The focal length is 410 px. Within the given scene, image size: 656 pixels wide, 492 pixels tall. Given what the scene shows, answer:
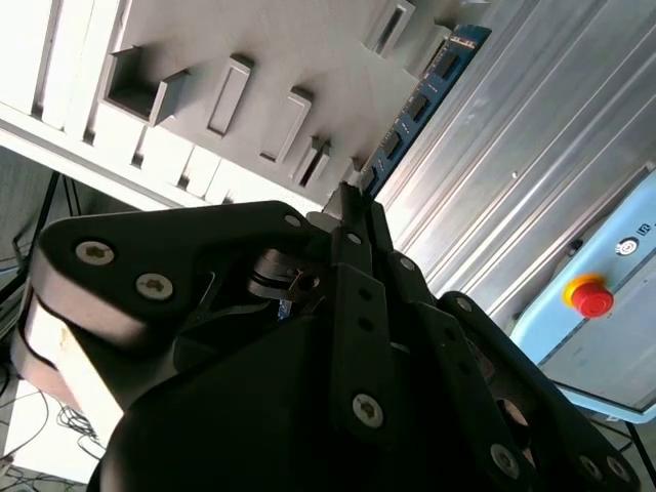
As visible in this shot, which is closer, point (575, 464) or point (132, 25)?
point (575, 464)

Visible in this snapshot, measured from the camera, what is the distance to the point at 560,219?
1.168 ft

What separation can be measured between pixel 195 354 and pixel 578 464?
0.082m

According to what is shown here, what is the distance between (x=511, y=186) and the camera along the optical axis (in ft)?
1.115

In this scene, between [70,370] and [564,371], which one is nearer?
[70,370]

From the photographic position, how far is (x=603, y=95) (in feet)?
0.988

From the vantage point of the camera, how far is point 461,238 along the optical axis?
0.367 metres

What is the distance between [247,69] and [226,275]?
0.218 m

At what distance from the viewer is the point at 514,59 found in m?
0.288

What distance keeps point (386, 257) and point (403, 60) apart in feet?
0.669

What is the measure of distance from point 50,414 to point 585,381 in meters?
1.875

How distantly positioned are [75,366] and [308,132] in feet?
0.861

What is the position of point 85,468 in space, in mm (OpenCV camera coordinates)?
(-1060, 995, 1765)

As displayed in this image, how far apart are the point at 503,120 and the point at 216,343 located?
0.974 feet

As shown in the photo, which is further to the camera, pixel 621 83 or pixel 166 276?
pixel 621 83

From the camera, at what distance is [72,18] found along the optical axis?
27.8cm

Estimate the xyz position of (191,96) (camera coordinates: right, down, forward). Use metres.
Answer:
(-0.100, -0.108, 0.298)

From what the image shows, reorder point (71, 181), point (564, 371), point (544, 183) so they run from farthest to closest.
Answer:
point (71, 181), point (564, 371), point (544, 183)

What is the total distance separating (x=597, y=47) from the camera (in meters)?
0.284

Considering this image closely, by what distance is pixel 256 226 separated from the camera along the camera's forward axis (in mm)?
108

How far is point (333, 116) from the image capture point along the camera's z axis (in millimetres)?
305

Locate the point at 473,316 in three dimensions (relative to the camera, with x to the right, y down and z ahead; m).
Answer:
(0.044, 0.022, 0.122)

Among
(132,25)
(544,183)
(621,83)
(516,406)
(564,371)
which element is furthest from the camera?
(564,371)
